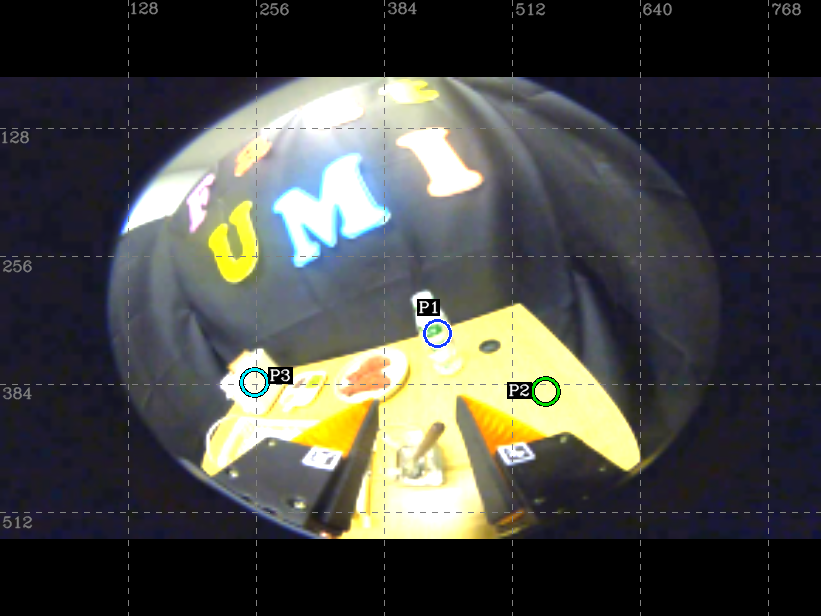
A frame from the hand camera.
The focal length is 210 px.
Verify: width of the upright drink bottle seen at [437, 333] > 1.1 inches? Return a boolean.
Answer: true
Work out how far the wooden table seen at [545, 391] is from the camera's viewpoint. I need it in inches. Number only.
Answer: 11
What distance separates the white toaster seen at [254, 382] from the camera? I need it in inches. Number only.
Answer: 19
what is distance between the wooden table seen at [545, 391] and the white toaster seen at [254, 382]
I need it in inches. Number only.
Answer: 29
